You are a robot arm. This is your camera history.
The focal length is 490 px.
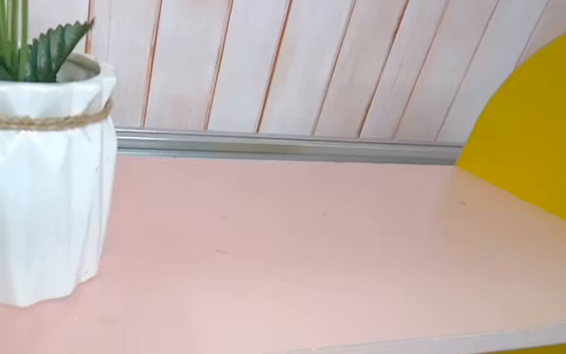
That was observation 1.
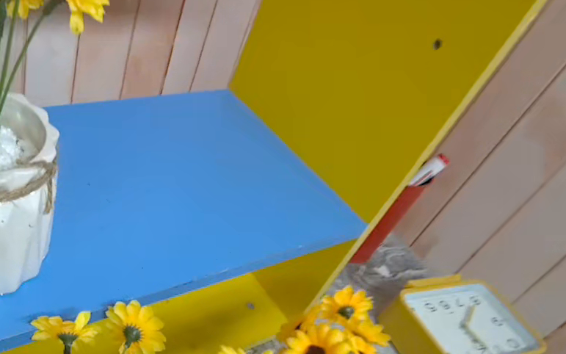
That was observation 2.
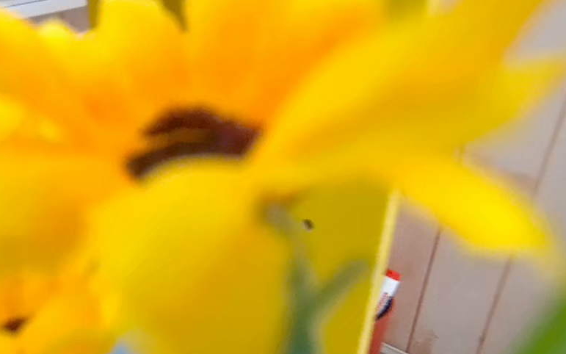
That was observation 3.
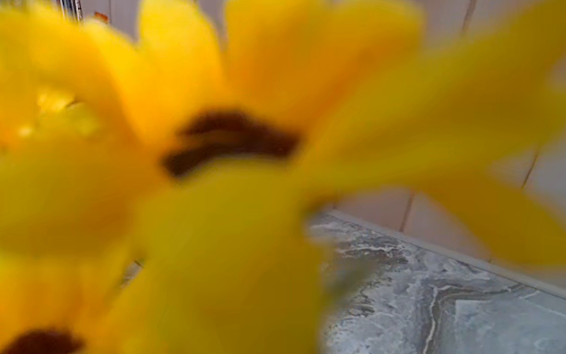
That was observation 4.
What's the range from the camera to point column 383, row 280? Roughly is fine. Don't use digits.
three hundred seventy-six millimetres

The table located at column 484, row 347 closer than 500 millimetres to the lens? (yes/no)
yes

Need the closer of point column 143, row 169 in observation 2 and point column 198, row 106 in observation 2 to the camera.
point column 143, row 169 in observation 2

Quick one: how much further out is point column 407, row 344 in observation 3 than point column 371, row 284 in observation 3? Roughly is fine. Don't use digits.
four hundred eighteen millimetres

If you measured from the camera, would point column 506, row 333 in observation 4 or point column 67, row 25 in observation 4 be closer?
point column 67, row 25 in observation 4

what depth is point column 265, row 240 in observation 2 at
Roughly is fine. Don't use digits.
three hundred eighty-one millimetres

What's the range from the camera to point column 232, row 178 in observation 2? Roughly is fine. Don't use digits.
four hundred twenty-two millimetres

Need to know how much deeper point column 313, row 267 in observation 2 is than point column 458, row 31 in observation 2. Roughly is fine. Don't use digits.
ninety-five millimetres

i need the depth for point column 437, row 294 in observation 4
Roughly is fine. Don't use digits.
three hundred seventy-one millimetres

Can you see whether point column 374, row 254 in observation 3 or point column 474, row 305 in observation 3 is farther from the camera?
point column 474, row 305 in observation 3

